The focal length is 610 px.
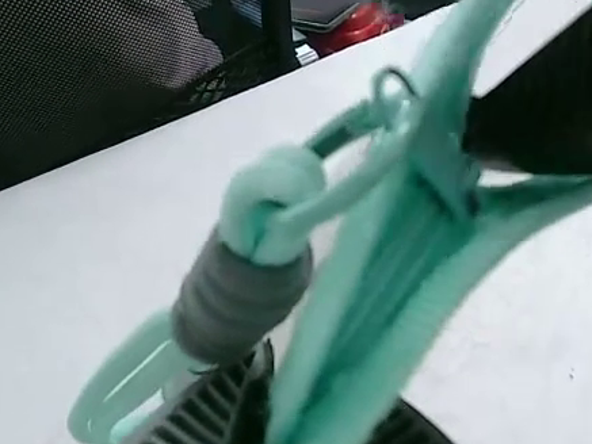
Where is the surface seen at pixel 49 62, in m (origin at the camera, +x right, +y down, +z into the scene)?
(-0.244, -0.157, 0.625)

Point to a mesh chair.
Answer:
(34, 26)

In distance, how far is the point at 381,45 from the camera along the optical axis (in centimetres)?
57.4

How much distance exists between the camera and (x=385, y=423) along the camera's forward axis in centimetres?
11.2

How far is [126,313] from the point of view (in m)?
0.398

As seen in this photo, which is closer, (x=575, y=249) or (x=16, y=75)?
(x=575, y=249)

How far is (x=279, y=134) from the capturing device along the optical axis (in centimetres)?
50.7

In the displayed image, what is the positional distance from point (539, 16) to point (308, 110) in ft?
0.724

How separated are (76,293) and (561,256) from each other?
12.40 inches

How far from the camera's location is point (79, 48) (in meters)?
0.627

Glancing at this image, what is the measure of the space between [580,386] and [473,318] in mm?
63

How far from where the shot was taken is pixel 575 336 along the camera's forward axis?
295 millimetres

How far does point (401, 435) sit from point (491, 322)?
22.6 cm

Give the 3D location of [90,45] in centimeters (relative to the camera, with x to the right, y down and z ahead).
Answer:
(-20.6, -17.6, 63.0)

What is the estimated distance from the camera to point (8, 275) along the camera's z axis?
0.467m

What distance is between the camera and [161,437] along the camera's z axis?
9.9cm

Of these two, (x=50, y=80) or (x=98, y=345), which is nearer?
(x=98, y=345)
